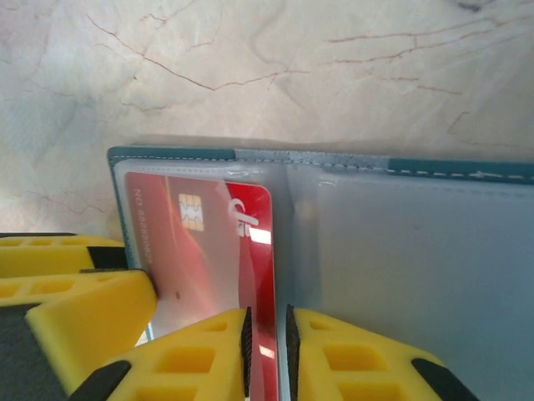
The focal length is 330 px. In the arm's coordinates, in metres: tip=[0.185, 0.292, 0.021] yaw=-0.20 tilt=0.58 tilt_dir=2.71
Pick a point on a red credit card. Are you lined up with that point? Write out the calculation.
Red credit card: at (219, 242)
Where the gripper would land: (272, 320)
Gap right in the image ~ -0.018 m
Gap up in the image ~ 0.021 m
Image right, in the arm's axes = (cos(yaw), sin(yaw)) = (cos(-0.20), sin(-0.20)) = (0.980, -0.199)
Image up, in the arm's axes = (-sin(yaw), cos(yaw)) = (0.199, 0.980)
Move = gap right * image right + gap up * image up = -0.018 * (0.980, -0.199) + 0.021 * (0.199, 0.980) = (-0.013, 0.024) m
Target = tip + move = (0.185, 0.292) + (-0.013, 0.024) = (0.172, 0.316) m
Distance to move = sqrt((-0.013)**2 + 0.024**2) = 0.027 m
Lined up (within 0.02 m)? 0.027 >= 0.02, so no
